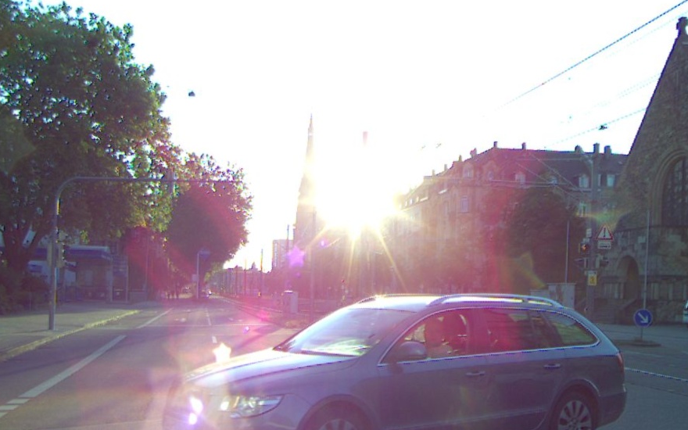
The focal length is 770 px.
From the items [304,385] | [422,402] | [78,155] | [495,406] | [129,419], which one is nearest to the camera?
[304,385]

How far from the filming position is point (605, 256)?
62366 mm

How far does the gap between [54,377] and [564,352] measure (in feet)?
29.9

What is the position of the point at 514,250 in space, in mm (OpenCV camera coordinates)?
(15017, 3158, 70367)

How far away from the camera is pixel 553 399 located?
711 centimetres

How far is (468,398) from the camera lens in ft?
21.6

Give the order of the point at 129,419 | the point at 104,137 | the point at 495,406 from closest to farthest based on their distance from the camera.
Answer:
the point at 495,406 → the point at 129,419 → the point at 104,137

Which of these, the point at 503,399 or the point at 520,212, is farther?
the point at 520,212

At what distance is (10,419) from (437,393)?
17.7 feet

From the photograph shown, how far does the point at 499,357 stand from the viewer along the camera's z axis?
6.97 m

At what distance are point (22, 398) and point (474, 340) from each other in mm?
6539

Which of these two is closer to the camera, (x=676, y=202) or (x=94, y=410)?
(x=94, y=410)

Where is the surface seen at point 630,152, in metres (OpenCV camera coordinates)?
(23.48, -4.76, 66.77)

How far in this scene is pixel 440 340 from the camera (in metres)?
6.51

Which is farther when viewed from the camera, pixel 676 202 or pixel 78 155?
pixel 676 202

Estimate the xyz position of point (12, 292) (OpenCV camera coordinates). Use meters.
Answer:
(-17.63, 3.90, 39.30)

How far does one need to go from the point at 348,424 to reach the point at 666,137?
61.6 metres

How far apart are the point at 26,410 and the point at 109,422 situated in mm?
1711

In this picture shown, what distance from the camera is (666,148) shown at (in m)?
62.2

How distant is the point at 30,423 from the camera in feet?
27.7

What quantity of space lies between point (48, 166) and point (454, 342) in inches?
1709

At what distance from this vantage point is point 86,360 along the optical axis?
53.4 feet

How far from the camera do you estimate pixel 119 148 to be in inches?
2159
